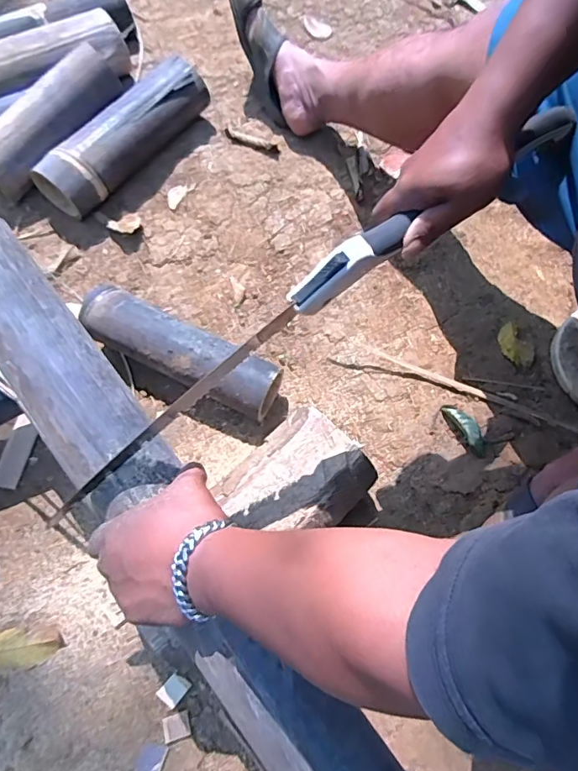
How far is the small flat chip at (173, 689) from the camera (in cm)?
53.6
